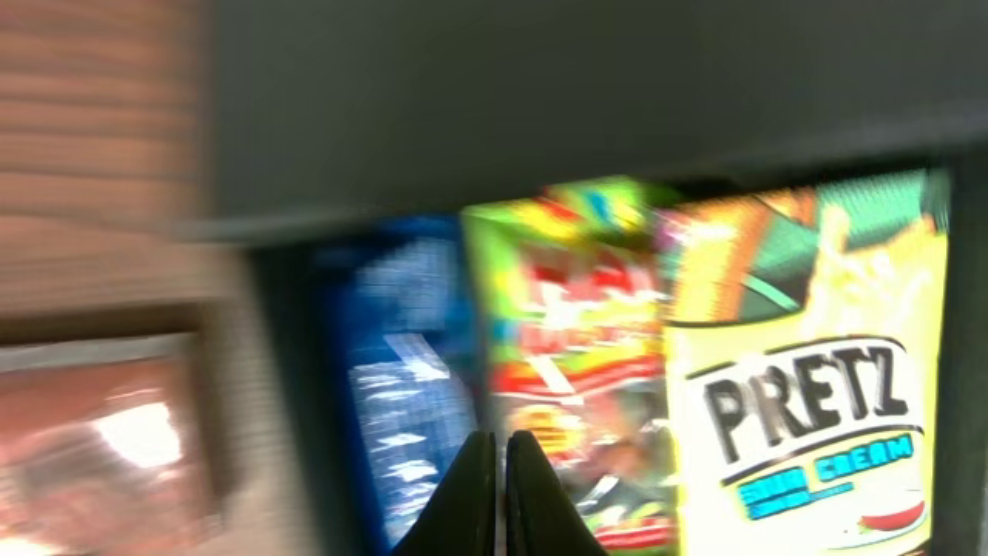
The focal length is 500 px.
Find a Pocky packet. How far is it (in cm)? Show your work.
Location: (805, 267)
Opposite edges: (669, 362), (936, 362)
Apparent size = 936 − 669 = 267 px
Physical size ≈ 7.8 cm
Depth = focal length × physical size / apparent size = 500 × 7.8 / 267 = 14.6 cm
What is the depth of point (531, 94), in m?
0.175
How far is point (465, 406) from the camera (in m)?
0.165
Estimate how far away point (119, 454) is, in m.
0.167
